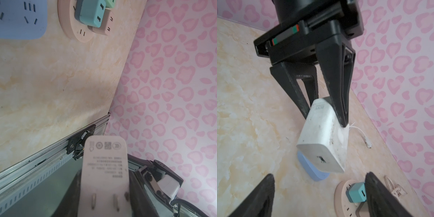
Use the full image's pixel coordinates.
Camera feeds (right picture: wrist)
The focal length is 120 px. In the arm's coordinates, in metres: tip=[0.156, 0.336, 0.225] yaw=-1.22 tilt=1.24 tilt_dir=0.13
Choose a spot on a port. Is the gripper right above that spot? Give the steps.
Port: pixel (321, 158)
Spot straight below the gripper: (256, 206)
Error right in the image ≈ 0.006 m
Error up in the image ≈ 0.018 m
Image right, in the arm's axes = (cos(yaw), sin(yaw)) = (cos(-1.22), sin(-1.22)) = (0.344, -0.939)
Image up, in the arm's axes = (-sin(yaw), cos(yaw)) = (0.939, 0.344)
Move = error right · image right + error up · image up = 0.006 · (0.344, -0.939) + 0.018 · (0.939, 0.344) = (0.019, 0.001) m
Goal = tip + move = (0.156, 0.336) + (0.019, 0.001) = (0.175, 0.337) m
Distance to move = √(0.019² + 0.001²) = 0.019 m
Lined up (within 0.02 m)? 0.019 < 0.02, so yes
